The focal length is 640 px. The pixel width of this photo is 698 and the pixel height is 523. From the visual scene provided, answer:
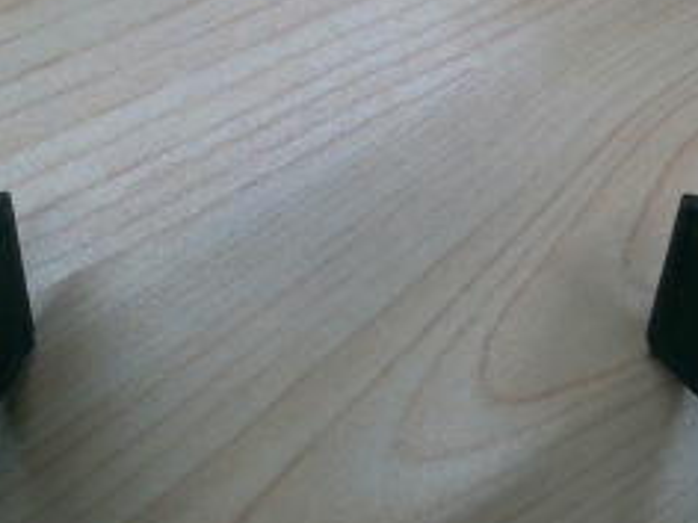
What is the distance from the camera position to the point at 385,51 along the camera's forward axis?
0.115 meters

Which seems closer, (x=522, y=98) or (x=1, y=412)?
(x=1, y=412)

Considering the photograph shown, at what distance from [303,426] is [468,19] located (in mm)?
79

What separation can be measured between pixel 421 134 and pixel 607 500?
2.43 inches

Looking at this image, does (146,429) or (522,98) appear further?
(522,98)

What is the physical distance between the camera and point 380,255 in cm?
10.2

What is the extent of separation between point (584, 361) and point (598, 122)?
1.67 inches

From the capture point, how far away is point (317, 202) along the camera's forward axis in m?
0.104

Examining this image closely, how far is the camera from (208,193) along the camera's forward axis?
4.03 inches

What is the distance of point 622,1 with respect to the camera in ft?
0.405

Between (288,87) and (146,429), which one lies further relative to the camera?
(288,87)

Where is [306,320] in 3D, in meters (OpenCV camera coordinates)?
(-0.007, 0.009, 0.097)

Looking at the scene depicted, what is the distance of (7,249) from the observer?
0.075 m

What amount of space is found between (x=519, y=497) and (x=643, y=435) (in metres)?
0.021

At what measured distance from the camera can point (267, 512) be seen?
8.8 centimetres

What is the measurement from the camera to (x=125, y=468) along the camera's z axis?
87 millimetres

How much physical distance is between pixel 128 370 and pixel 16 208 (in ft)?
0.106

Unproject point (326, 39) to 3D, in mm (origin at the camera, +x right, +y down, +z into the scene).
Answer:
(-4, -40, 115)

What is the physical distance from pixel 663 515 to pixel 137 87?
0.341ft

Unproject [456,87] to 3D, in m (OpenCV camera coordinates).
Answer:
(0.019, -0.031, 0.114)

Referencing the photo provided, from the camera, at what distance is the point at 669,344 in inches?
3.70
